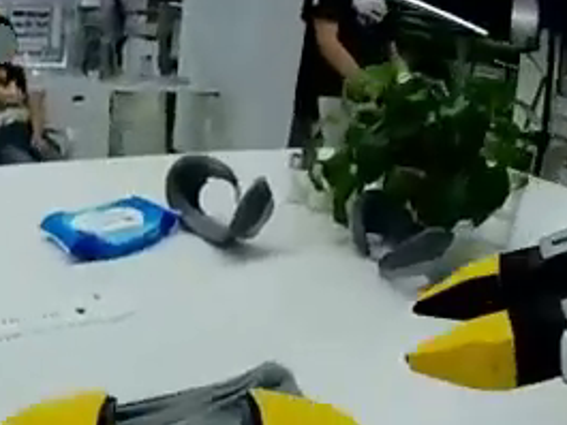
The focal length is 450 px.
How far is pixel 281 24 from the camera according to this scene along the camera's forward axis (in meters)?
3.19

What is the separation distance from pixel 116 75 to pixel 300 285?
3.04 meters

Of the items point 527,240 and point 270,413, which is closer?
point 270,413

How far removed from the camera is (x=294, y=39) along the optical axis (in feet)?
10.76

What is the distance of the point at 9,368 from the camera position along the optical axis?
0.32 metres

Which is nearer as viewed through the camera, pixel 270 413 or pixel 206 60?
pixel 270 413

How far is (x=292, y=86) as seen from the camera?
3333 mm

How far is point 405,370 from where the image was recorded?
42.5 centimetres

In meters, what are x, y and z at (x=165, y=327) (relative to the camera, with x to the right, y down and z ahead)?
(-0.116, 0.118, 0.439)

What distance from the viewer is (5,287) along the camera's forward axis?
0.44m

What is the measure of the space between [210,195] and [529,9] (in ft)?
5.62

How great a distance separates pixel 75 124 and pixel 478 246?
2329 mm

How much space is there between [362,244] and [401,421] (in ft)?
1.17

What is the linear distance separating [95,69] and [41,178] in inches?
107.20

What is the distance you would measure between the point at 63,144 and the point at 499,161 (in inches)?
75.51

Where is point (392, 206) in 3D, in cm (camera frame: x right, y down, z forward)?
(17.0, -0.9, 69.0)

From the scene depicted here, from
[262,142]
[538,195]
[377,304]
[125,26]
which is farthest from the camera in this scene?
[125,26]

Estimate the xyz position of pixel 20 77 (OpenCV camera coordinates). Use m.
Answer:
(-1.312, -0.685, 1.946)

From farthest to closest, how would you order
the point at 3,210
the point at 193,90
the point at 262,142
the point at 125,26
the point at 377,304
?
1. the point at 125,26
2. the point at 262,142
3. the point at 193,90
4. the point at 3,210
5. the point at 377,304

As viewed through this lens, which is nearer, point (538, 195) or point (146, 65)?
point (538, 195)

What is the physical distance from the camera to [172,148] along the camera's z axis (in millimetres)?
4079

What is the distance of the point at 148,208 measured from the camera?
0.66m

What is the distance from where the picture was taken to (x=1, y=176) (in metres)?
0.78
